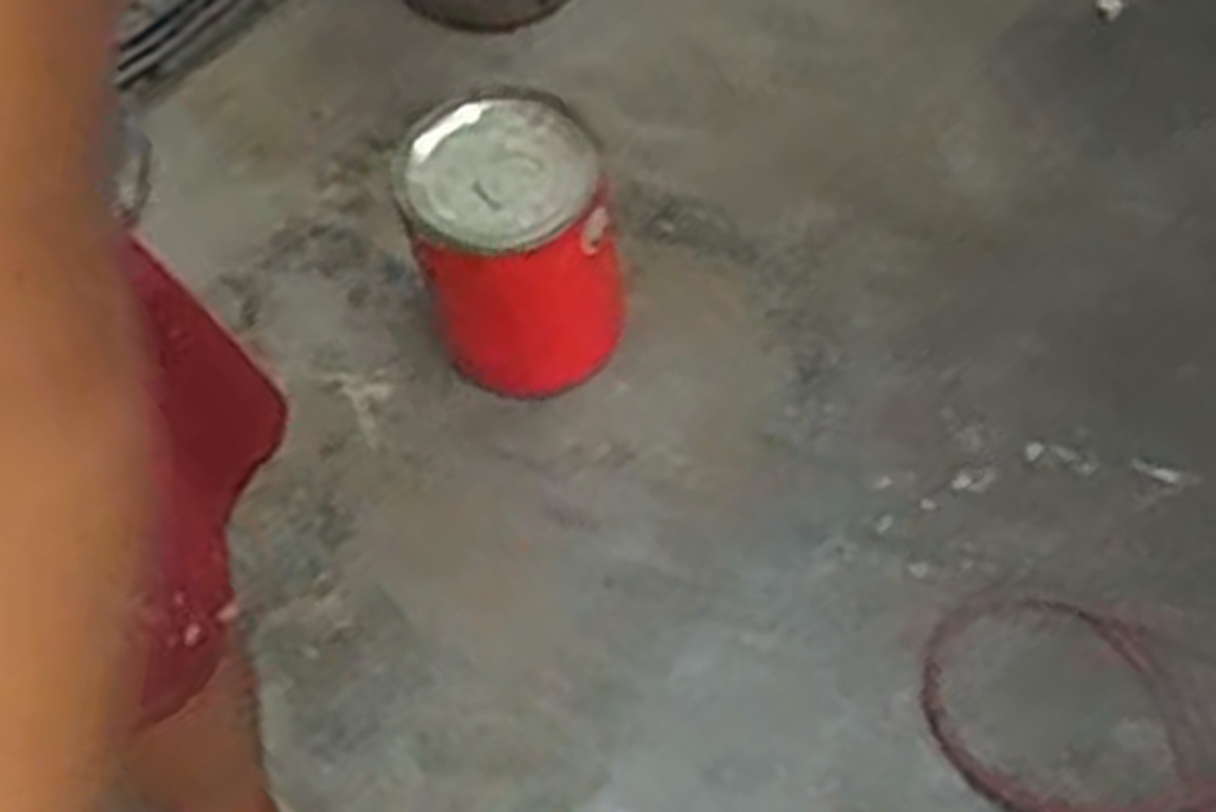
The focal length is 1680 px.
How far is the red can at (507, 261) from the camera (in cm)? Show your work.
Opposite edges: (511, 88), (511, 398)
Physical size ~ 26.0 cm
Size in pixels = 398 - 88 = 310 px
Distance = focal length * physical size / size in pixels = 1680 * 26.0 / 310 = 140.9 cm
